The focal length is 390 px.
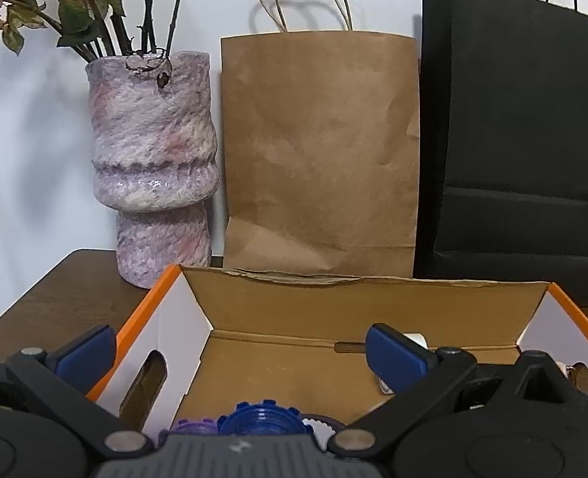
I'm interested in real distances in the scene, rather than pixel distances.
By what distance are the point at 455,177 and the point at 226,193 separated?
10.13 inches

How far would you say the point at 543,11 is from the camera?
0.280 meters

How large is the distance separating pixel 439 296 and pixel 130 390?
24.0 cm

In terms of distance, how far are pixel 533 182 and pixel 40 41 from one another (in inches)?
24.34

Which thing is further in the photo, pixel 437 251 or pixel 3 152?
pixel 3 152

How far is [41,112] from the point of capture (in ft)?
1.428

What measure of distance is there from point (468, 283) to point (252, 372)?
18.8 centimetres

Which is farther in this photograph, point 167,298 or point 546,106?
point 546,106

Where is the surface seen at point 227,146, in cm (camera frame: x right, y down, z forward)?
(-7.0, -10.0, 40.8)

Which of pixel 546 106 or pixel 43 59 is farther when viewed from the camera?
pixel 43 59

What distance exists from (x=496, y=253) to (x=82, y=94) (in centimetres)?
52.4

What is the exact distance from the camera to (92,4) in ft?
0.856

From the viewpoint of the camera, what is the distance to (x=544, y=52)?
29.4 cm

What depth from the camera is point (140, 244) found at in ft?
1.240

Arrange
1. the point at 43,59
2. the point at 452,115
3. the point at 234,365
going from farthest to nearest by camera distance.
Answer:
1. the point at 43,59
2. the point at 452,115
3. the point at 234,365

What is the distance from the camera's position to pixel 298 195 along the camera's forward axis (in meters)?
0.400

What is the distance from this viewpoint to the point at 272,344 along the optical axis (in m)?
0.327

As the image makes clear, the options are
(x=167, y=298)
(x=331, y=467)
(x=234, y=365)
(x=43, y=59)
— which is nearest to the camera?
(x=331, y=467)

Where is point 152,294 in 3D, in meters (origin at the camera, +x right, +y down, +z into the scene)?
(-0.098, 0.039, 0.258)

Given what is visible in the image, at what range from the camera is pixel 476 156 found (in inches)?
13.17

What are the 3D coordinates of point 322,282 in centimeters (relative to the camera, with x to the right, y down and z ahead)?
(2.2, 3.3, 30.5)

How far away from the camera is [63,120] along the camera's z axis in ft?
1.445

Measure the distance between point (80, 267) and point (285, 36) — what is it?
0.362m
